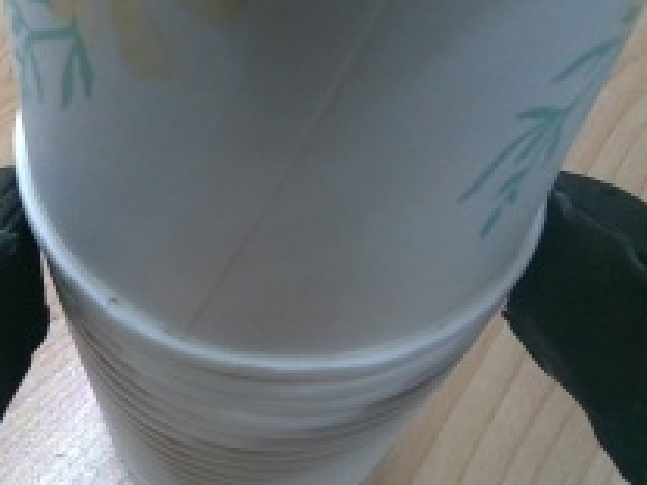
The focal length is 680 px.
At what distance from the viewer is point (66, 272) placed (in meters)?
0.070

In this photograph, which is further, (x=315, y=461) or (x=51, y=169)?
(x=315, y=461)

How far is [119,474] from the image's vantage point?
0.513 feet

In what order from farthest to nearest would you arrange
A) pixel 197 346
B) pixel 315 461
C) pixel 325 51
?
1. pixel 315 461
2. pixel 197 346
3. pixel 325 51

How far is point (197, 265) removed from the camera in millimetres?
61

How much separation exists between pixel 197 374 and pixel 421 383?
28 millimetres

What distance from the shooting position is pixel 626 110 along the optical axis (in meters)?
0.251

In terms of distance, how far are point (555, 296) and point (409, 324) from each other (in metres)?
0.031

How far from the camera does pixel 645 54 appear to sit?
0.269 meters

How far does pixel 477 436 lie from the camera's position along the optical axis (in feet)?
0.581

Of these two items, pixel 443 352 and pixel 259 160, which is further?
pixel 443 352

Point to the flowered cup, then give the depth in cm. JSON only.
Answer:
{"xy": [309, 82], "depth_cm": 4.7}

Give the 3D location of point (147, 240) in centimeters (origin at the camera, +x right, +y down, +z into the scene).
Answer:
(-1.6, 0.0, 6.1)

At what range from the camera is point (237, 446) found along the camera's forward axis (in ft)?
0.278

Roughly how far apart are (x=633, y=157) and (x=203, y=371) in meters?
0.209

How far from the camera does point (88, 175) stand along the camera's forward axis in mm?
60

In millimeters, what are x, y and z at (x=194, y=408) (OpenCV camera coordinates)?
(-15, 19, 78)

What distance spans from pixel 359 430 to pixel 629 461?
0.102ft
